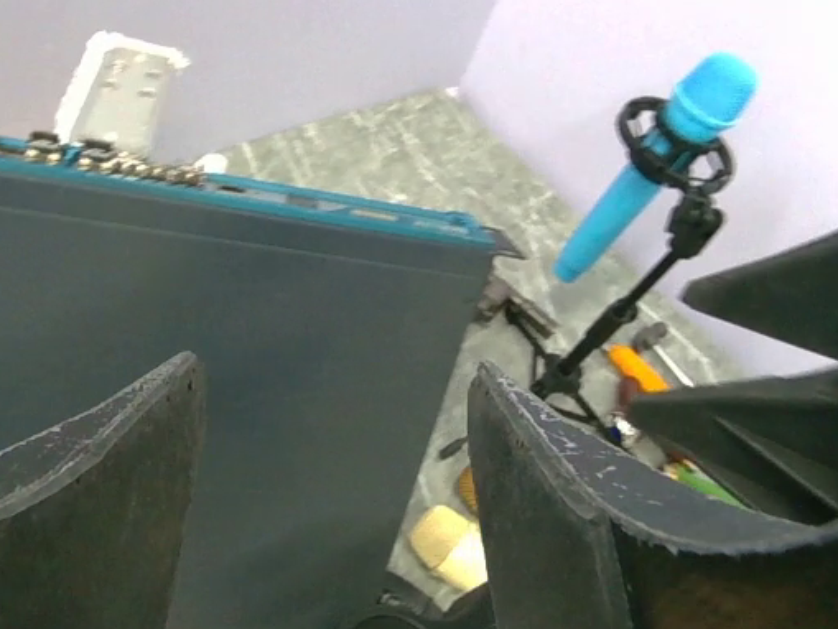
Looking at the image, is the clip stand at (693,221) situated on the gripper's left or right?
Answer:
Right
